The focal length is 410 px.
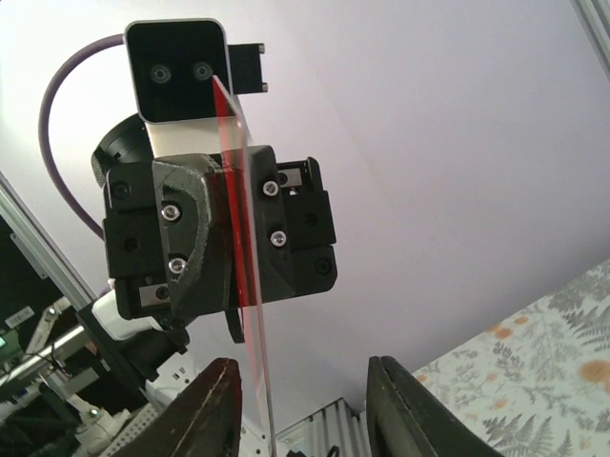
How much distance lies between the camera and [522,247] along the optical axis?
76.3cm

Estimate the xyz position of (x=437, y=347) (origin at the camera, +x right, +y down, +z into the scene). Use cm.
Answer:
(25.8, 23.2, 80.0)

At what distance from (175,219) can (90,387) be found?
91.9cm

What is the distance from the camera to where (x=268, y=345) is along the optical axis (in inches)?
31.25

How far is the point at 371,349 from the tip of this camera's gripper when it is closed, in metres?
0.742

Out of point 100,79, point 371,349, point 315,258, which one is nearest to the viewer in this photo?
point 315,258

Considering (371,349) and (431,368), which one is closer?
(431,368)

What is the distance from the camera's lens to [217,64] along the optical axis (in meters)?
0.182

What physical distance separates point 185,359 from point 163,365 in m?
0.027

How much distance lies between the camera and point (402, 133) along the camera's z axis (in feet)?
2.356

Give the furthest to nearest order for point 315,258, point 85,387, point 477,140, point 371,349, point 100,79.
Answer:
point 85,387 > point 371,349 > point 477,140 > point 100,79 > point 315,258

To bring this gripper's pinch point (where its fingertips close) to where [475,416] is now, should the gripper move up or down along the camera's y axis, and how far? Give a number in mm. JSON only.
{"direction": "down", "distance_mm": 239}

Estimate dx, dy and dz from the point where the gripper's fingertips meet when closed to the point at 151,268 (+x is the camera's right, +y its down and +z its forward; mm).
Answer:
(-68, -17, 81)

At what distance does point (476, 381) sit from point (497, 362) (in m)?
0.048

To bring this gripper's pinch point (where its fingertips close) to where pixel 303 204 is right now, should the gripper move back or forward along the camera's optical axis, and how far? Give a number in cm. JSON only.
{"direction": "forward", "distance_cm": 9.9}

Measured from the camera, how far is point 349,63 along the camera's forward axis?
0.692 meters

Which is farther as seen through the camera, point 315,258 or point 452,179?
point 452,179

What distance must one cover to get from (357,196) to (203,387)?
2.223ft

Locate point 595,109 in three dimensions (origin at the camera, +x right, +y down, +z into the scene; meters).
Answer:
(0.509, -0.208, 0.717)

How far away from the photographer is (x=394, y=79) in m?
0.700

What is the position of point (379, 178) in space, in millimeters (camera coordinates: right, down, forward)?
(133, -89, 732)

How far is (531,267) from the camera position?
770 mm

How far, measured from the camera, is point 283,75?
69.2cm

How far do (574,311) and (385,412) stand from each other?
28.44 inches

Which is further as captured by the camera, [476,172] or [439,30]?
[476,172]

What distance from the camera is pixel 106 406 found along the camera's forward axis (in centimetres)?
131.7

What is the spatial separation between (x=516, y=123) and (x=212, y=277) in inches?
28.75
